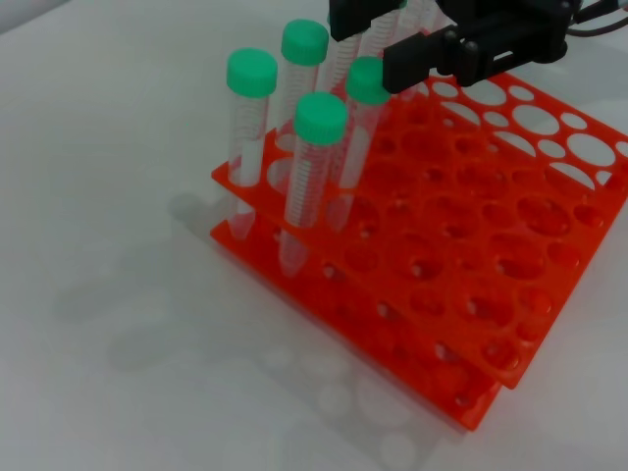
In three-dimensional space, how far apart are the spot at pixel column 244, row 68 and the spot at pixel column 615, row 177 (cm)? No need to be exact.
Roughly 23 centimeters

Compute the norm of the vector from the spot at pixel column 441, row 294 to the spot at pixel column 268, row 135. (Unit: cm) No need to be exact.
Roughly 12 centimeters

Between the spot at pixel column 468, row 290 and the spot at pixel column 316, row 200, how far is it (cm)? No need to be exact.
Roughly 9 centimeters

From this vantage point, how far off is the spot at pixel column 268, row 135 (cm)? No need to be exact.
Roughly 31 centimeters

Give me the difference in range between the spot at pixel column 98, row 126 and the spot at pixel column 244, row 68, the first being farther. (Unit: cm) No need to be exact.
Roughly 13 centimeters

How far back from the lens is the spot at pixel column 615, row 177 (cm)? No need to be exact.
Roughly 34 centimeters

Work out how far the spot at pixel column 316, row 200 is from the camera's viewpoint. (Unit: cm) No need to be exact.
Roughly 27 centimeters

